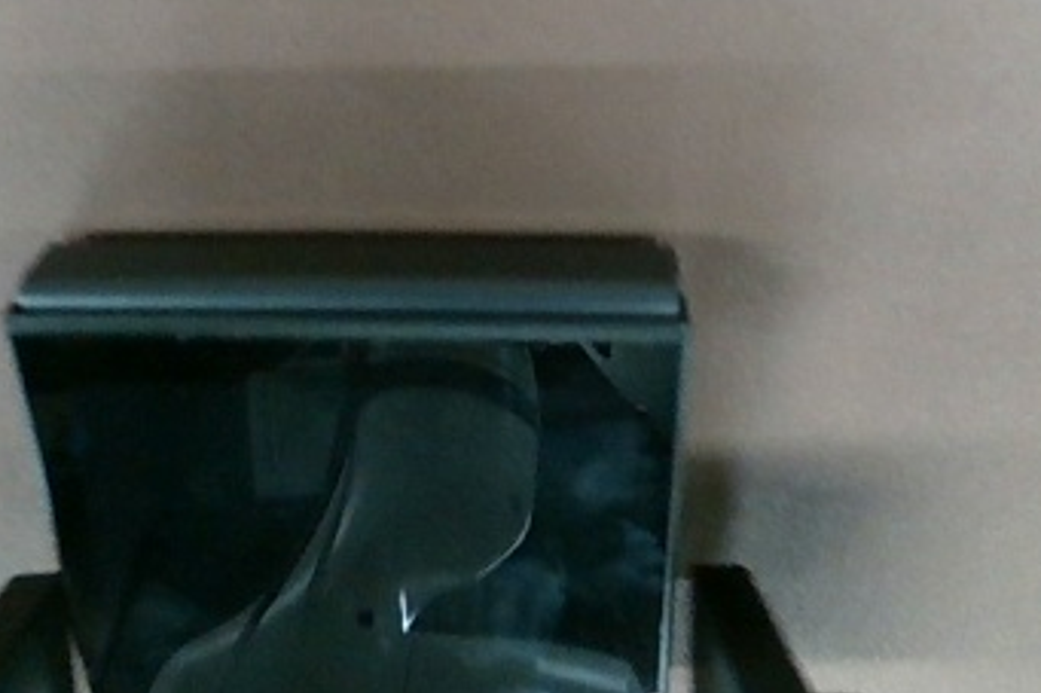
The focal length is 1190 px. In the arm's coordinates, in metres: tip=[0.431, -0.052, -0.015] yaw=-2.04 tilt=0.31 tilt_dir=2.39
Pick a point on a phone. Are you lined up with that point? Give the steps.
Phone: at (355, 538)
Where the gripper would land: (381, 602)
Error right in the picture ≈ 0.001 m
Error up in the picture ≈ 0.029 m
Picture right, in the arm's axes = (cos(yaw), sin(yaw)) = (cos(-2.04), sin(-2.04)) = (-0.452, -0.892)
Picture up, in the arm's axes = (-sin(yaw), cos(yaw)) = (0.892, -0.452)
Move = error right × picture right + error up × picture up = 0.001 × (-0.452, -0.892) + 0.029 × (0.892, -0.452) = (0.025, -0.014) m
New position = tip + move = (0.431, -0.052) + (0.025, -0.014) = (0.456, -0.066) m
Distance to move = √(0.025² + (-0.014)²) = 0.029 m
Lined up (within 0.02 m)? 0.029 ≥ 0.02, so no
